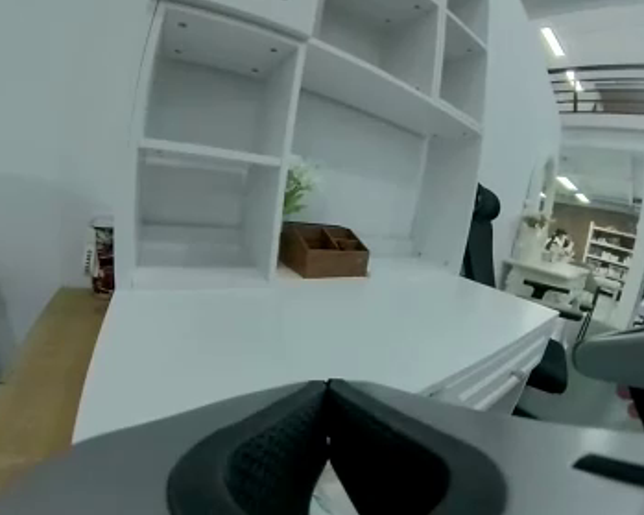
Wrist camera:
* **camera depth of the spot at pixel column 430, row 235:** 40.4 inches
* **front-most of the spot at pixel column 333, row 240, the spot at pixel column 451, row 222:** the spot at pixel column 333, row 240
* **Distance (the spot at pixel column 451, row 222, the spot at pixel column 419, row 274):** 10.3 inches
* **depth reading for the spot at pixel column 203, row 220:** 26.3 inches
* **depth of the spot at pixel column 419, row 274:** 33.6 inches
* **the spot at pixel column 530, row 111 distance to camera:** 58.1 inches
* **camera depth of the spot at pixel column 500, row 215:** 59.1 inches
